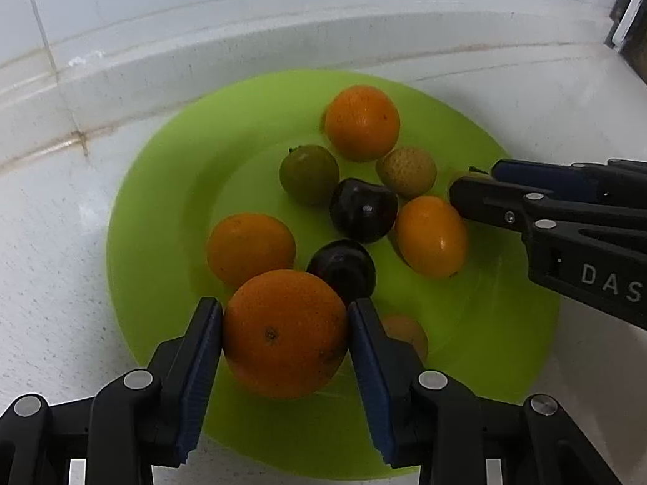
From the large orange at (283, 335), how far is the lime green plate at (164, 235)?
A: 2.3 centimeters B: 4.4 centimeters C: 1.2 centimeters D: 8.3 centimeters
D

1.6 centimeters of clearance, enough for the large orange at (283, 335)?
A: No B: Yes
A

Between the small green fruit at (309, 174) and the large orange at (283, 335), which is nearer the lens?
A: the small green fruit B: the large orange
B

